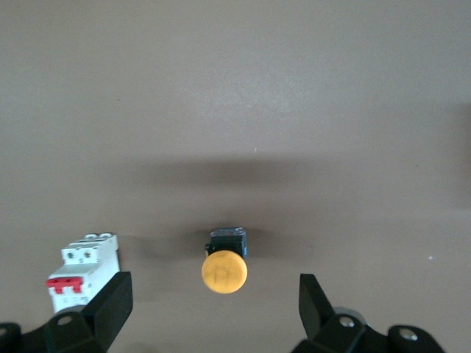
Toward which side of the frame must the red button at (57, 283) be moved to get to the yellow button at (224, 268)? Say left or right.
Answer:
right
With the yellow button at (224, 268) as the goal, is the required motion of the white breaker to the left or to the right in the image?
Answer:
right
